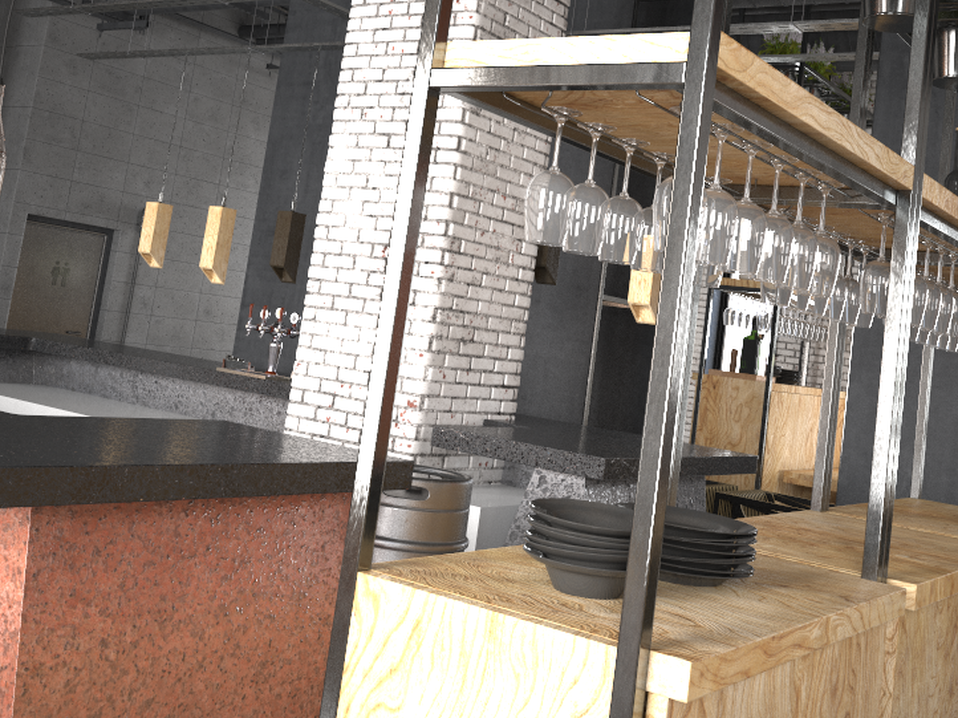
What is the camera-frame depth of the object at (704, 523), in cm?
249.7
